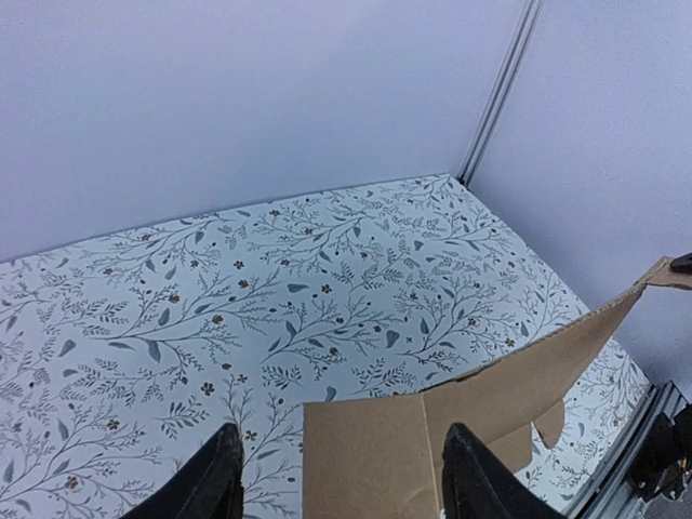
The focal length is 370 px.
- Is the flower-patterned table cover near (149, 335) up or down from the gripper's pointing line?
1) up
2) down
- 2
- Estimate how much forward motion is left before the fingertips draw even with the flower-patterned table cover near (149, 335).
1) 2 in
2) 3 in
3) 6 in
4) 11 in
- 4
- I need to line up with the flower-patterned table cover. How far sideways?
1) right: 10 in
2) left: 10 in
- 2
